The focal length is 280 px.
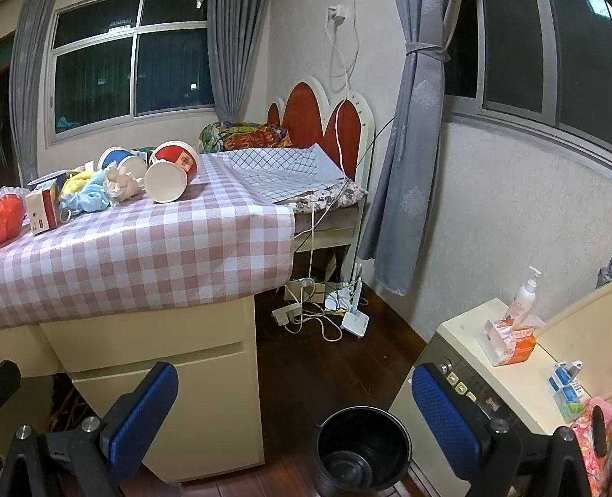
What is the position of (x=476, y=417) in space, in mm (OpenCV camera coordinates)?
(59, 54, 68)

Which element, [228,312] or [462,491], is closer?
[228,312]

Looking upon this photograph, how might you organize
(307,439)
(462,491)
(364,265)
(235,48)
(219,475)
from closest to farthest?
(462,491) < (219,475) < (307,439) < (364,265) < (235,48)

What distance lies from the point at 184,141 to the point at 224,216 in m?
2.423

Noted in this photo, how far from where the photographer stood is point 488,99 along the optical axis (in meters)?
0.683

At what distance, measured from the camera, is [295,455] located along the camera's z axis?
675 millimetres

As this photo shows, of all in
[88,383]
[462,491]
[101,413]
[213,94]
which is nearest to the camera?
[88,383]

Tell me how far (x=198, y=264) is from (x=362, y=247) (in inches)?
36.51

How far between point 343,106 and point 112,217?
1267 millimetres

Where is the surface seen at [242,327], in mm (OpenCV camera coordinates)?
(-84, 103, 350)

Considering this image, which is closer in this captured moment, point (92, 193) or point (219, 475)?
point (92, 193)

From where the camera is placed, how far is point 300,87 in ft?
5.455

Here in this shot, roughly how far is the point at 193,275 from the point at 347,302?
112.9 cm

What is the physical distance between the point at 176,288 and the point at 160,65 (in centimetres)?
261.4

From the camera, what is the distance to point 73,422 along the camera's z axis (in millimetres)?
576

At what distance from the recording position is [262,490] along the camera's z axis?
558 millimetres

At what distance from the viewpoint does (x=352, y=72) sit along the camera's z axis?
1229 millimetres

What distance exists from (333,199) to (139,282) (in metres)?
1.039

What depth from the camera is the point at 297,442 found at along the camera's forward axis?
0.720 metres

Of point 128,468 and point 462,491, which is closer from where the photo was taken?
point 128,468

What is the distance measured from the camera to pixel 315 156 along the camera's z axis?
1.532 meters

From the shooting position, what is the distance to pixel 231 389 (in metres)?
0.392

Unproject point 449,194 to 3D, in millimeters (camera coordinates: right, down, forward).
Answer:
(512, -206, 897)
